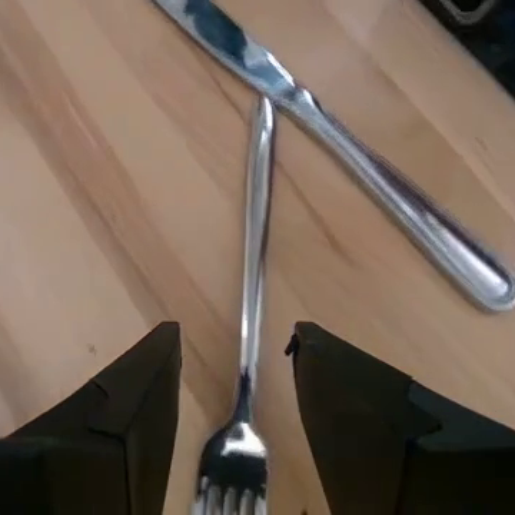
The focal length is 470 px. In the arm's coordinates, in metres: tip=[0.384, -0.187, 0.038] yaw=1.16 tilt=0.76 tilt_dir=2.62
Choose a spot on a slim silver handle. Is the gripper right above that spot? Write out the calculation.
Slim silver handle: pixel (465, 262)
Going straight down, the gripper lands at: (219, 372)
Gap right in the image ≈ 0.091 m
Gap up in the image ≈ 0.041 m
Image right, in the arm's axes = (cos(yaw), sin(yaw)) = (cos(1.16), sin(1.16)) = (0.399, 0.917)
Image up, in the arm's axes = (-sin(yaw), cos(yaw)) = (-0.917, 0.399)
Move = gap right × image right + gap up × image up = 0.091 × (0.399, 0.917) + 0.041 × (-0.917, 0.399) = (-0.001, 0.100) m
New position = tip + move = (0.384, -0.187) + (-0.001, 0.100) = (0.383, -0.087) m
Length of the move = √((-0.001)² + 0.100²) = 0.100 m
Lined up (within 0.02 m)? 0.100 ≥ 0.02, so no
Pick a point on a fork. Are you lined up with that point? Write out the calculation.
Fork: pixel (233, 457)
Going straight down, the gripper lands at: (219, 372)
Gap right in the image ≈ 0.004 m
Gap up in the image ≈ -0.025 m
Image right, in the arm's axes = (cos(yaw), sin(yaw)) = (cos(1.16), sin(1.16)) = (0.399, 0.917)
Image up, in the arm's axes = (-sin(yaw), cos(yaw)) = (-0.917, 0.399)
Move = gap right × image right + gap up × image up = 0.004 × (0.399, 0.917) + (-0.025) × (-0.917, 0.399) = (0.025, -0.006) m
New position = tip + move = (0.384, -0.187) + (0.025, -0.006) = (0.409, -0.193) m
Length of the move = √(0.025² + (-0.006)²) = 0.026 m
Lined up (within 0.02 m)? 0.026 ≥ 0.02, so no
